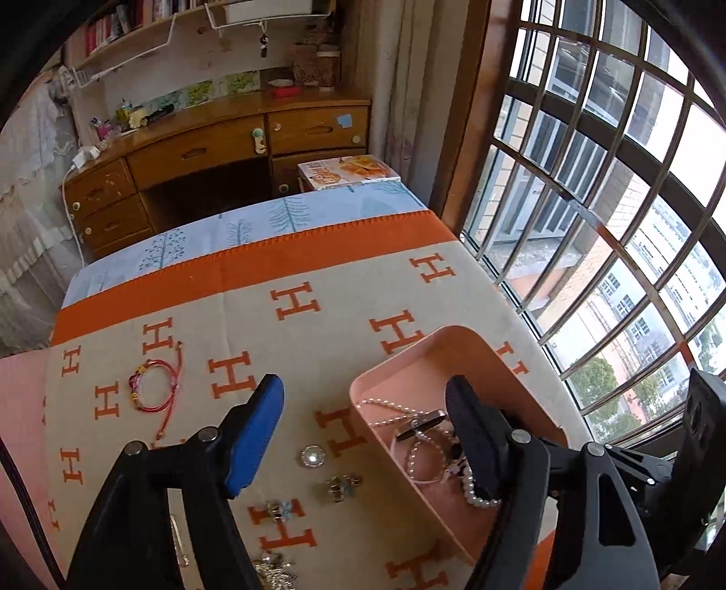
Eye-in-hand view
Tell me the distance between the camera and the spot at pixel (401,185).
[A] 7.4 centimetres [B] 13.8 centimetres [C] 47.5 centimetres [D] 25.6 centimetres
[C] 47.5 centimetres
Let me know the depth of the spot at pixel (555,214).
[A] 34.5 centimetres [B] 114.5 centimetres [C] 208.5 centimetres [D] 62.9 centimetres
[B] 114.5 centimetres
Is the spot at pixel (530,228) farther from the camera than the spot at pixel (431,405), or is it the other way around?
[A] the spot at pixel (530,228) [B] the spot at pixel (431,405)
[A] the spot at pixel (530,228)
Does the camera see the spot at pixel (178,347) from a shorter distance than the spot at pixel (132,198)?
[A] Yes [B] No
[A] Yes
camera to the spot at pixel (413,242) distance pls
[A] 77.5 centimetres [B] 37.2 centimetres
[B] 37.2 centimetres
